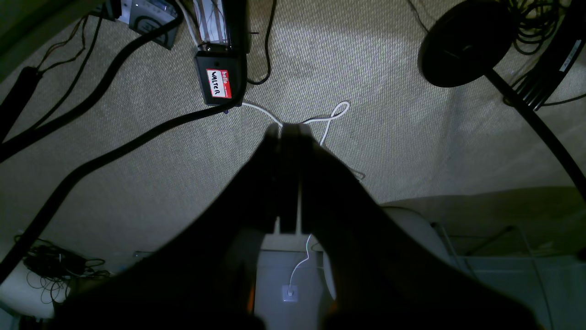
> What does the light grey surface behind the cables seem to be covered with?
Woven fabric
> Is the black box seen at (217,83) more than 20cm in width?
no
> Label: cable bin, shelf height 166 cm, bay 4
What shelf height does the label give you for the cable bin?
The label gives a shelf height of 166 cm.
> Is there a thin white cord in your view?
Yes, there is.
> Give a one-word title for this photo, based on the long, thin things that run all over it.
Cables
